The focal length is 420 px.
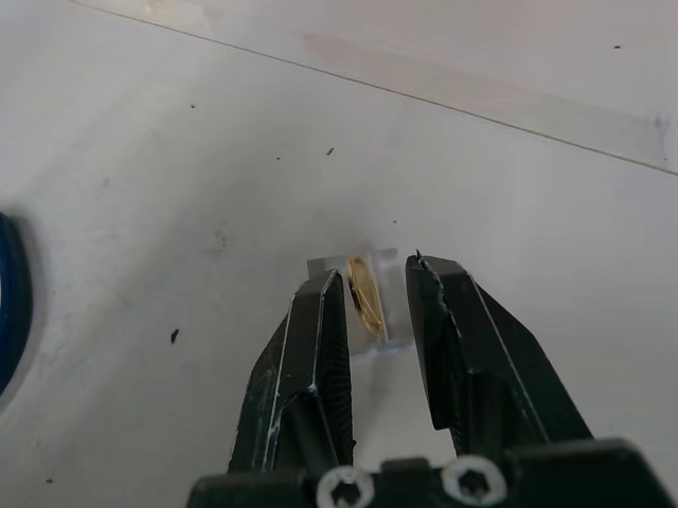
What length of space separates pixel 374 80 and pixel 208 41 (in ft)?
0.253

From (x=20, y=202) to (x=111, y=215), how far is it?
0.032 m

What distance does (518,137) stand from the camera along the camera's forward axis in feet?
0.521

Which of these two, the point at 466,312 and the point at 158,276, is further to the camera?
the point at 158,276

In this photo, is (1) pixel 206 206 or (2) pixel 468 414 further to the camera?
(1) pixel 206 206

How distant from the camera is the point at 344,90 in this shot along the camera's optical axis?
0.171 metres

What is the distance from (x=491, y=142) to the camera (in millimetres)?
158

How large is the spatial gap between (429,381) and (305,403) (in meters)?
0.026

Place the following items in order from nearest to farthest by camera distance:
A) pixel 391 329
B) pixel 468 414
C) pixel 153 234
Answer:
pixel 468 414 < pixel 391 329 < pixel 153 234

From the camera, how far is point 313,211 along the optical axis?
0.467 feet

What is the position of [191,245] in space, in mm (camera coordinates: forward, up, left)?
(139, 3, 47)

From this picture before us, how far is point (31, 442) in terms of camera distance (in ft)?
0.363

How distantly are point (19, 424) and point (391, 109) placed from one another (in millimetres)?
159

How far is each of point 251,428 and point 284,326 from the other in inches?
0.77

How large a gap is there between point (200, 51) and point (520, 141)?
0.139 m

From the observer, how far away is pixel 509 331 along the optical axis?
67mm

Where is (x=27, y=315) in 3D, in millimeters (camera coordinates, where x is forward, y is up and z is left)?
(127, -19, 94)

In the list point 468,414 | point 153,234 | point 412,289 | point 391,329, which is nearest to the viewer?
point 468,414

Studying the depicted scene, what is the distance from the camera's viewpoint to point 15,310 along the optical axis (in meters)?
0.126

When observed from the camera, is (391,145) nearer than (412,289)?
No

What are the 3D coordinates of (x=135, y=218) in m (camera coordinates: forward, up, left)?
(0.144, 0.012, 0.068)

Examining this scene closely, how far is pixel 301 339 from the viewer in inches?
2.82

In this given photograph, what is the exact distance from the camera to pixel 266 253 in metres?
0.136
